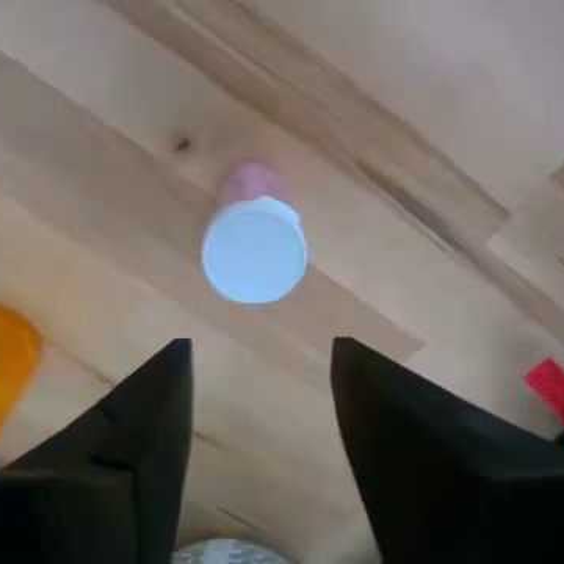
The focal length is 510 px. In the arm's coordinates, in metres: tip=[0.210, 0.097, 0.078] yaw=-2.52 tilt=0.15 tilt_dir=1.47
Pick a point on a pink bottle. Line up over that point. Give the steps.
Pink bottle: pixel (254, 238)
Spot straight below the gripper: (276, 306)
Offset right in the image ≈ -0.007 m
Offset up in the image ≈ 0.018 m
Image right, in the arm's axes = (cos(yaw), sin(yaw)) = (cos(-2.52), sin(-2.52)) = (-0.813, -0.582)
Image up, in the arm's axes = (-sin(yaw), cos(yaw)) = (0.582, -0.813)
Move = offset right · image right + offset up · image up = -0.007 · (-0.813, -0.582) + 0.018 · (0.582, -0.813) = (0.016, -0.011) m
Goal = tip + move = (0.210, 0.097) + (0.016, -0.011) = (0.226, 0.086) m
Length of the move = √(0.016² + (-0.011)²) = 0.019 m
Lined up already (within 0.02 m)? 0.019 < 0.02, so yes
